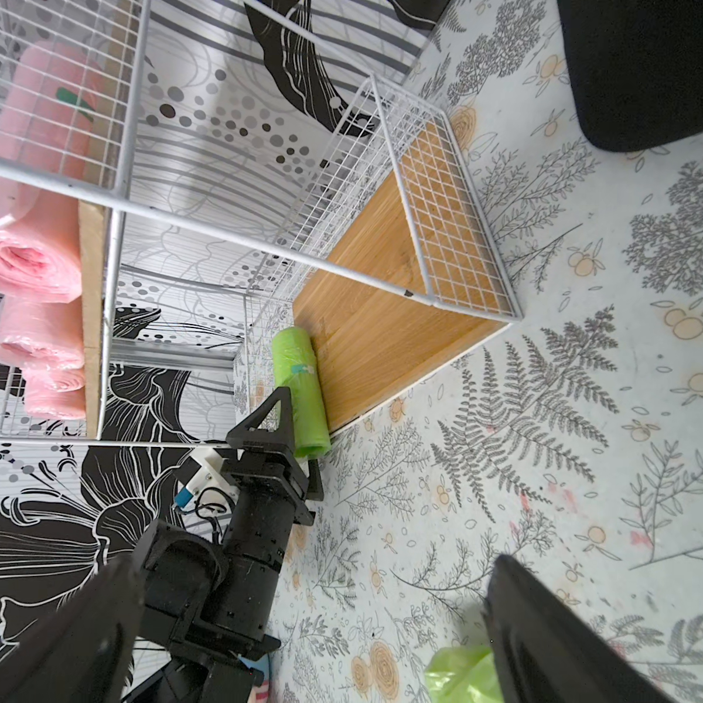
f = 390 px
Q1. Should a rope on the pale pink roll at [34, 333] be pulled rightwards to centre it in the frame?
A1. yes

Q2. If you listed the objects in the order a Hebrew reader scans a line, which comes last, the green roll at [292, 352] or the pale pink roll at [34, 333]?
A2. the pale pink roll

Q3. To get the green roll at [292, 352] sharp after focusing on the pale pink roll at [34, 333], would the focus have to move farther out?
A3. yes

